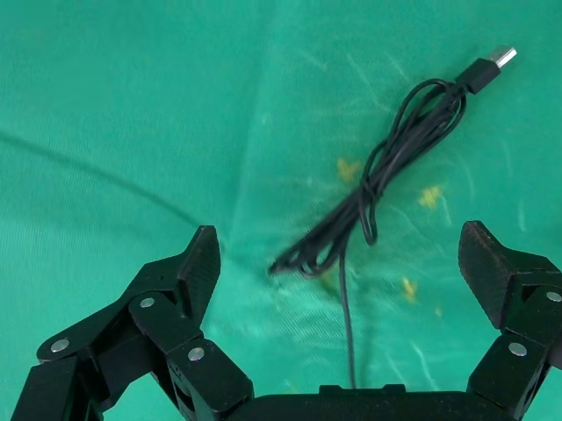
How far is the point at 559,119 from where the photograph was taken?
23.3cm

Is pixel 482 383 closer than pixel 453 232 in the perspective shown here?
Yes

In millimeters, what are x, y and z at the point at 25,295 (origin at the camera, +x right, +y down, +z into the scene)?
(-121, 40, 191)

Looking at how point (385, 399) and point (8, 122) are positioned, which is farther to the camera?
point (8, 122)

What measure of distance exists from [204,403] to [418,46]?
20.9 cm

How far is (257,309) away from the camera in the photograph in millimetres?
213

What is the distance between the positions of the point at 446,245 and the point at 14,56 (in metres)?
0.242

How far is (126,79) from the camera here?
18.6 centimetres

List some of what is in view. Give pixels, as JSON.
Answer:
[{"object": "mouse cord", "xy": [387, 175]}]

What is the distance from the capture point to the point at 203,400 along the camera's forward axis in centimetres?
7.1

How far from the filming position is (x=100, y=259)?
195mm

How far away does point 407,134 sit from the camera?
0.208 m

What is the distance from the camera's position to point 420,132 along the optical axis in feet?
0.679

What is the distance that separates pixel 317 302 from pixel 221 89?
126mm

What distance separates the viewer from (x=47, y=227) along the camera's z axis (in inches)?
7.44

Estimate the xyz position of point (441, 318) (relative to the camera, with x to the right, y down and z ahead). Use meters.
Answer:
(0.103, 0.069, 0.235)

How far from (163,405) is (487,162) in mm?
234

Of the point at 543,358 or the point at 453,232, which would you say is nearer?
the point at 543,358
